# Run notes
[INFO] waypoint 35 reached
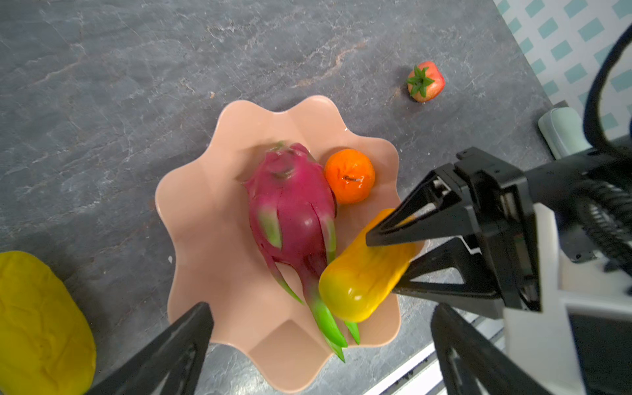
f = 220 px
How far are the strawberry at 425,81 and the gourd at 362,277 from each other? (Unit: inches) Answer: 12
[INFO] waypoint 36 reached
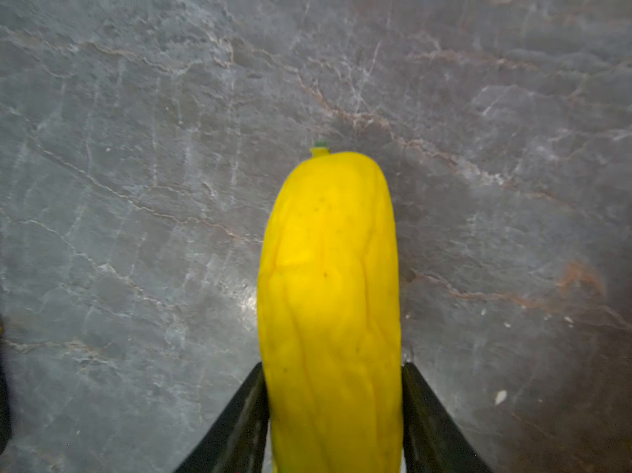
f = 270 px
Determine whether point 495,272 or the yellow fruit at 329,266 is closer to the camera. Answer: yellow fruit at 329,266
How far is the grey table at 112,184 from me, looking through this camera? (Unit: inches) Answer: 5
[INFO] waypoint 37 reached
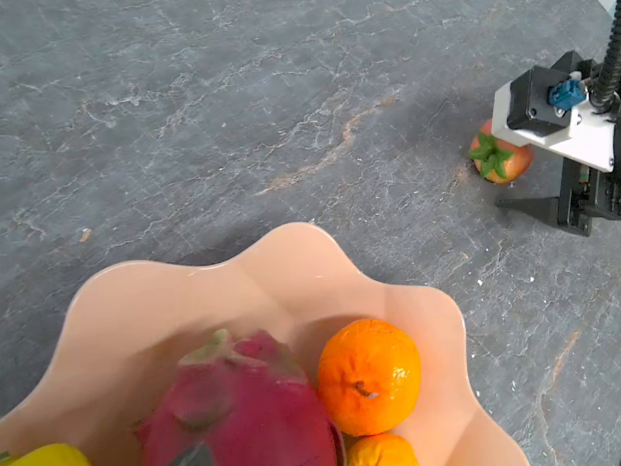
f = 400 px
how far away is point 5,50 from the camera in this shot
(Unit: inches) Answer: 14
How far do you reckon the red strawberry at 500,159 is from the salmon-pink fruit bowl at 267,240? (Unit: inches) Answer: 8
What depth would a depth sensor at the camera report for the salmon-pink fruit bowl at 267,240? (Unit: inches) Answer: 10
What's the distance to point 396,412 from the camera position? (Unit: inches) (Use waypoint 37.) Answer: 8
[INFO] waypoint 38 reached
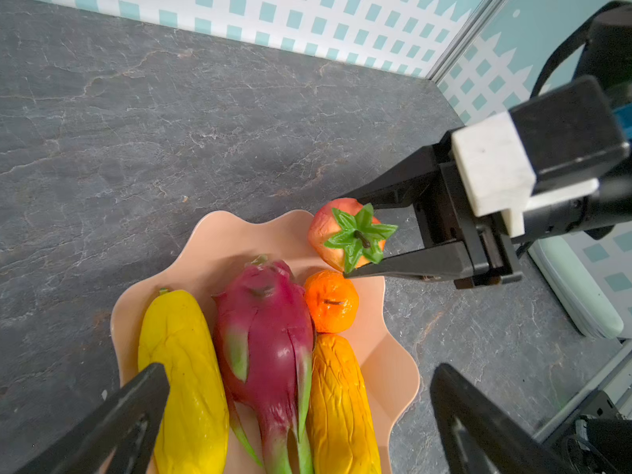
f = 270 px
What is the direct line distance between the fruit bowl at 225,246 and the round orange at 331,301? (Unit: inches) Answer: 4
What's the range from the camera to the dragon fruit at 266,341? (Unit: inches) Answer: 7
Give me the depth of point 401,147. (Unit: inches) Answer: 22
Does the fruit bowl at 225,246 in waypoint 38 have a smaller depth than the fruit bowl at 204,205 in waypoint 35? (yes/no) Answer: No.
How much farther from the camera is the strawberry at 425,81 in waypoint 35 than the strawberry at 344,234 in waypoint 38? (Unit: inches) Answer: 6
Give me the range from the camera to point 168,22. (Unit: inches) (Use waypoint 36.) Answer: 4
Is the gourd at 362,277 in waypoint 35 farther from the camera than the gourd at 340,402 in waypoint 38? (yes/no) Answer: No.
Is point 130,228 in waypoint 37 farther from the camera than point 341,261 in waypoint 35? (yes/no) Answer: Yes.
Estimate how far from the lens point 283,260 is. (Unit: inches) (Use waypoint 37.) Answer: 10
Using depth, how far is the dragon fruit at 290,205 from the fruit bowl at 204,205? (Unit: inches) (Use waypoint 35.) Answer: 4
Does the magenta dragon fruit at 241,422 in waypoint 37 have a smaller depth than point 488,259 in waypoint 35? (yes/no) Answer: No.
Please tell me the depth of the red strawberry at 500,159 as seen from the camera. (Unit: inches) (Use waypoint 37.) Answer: 13
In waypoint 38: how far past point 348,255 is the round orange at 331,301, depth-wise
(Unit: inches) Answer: 3
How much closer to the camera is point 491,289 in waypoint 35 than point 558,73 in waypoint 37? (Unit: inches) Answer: 3
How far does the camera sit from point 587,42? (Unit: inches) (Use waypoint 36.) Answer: 4
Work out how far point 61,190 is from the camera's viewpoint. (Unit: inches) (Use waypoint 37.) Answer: 12
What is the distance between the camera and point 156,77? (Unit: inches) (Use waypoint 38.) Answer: 14
